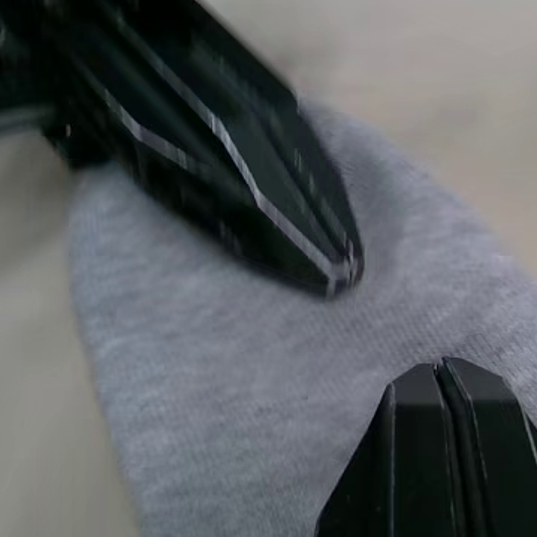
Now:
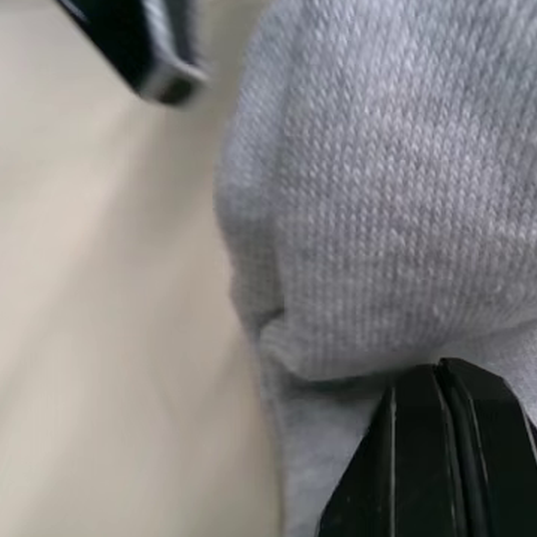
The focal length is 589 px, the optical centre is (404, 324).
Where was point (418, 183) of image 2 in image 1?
moved
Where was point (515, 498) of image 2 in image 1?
on the gripper
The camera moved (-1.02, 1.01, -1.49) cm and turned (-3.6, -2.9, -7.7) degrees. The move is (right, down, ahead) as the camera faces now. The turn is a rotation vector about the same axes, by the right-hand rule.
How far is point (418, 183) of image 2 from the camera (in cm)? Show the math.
Same point in image 1: it moved, so can't triangulate
Depth by eye ≈ 6.2 cm
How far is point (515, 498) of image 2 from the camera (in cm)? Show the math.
Same point in image 1: it moves with the camera, so can't triangulate
Depth by eye ≈ 6.2 cm
